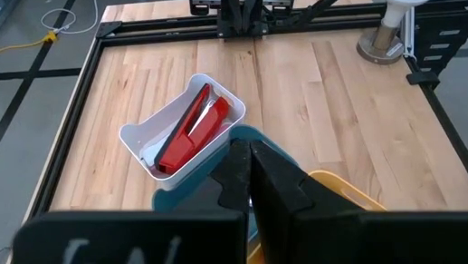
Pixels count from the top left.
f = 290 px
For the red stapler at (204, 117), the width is 2.3 in.
